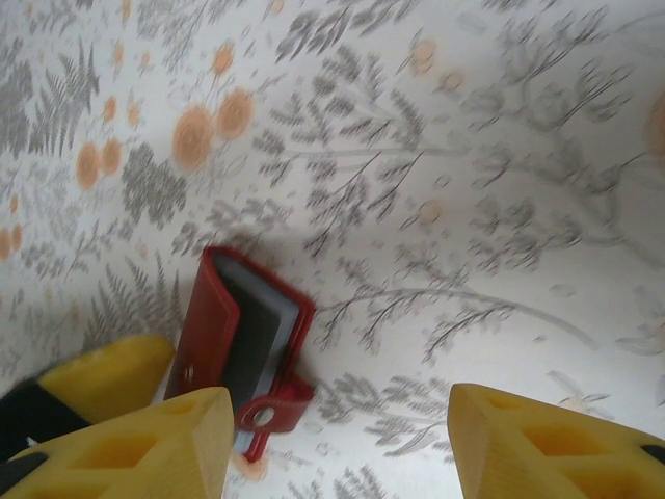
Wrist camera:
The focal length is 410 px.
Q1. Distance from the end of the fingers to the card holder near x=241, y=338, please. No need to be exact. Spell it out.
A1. Eleven centimetres.

